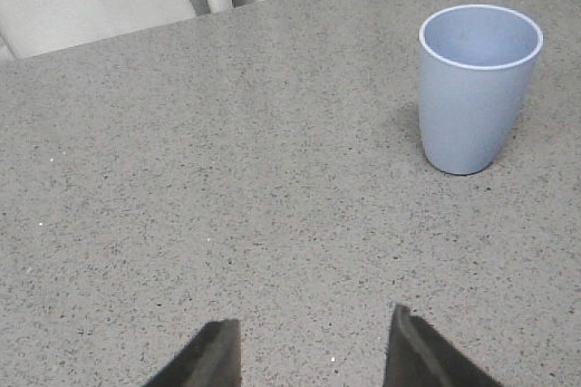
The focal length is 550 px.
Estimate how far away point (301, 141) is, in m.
0.468
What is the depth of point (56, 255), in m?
0.405
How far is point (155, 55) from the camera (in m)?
0.572
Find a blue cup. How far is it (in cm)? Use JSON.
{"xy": [480, 50], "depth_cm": 40.5}
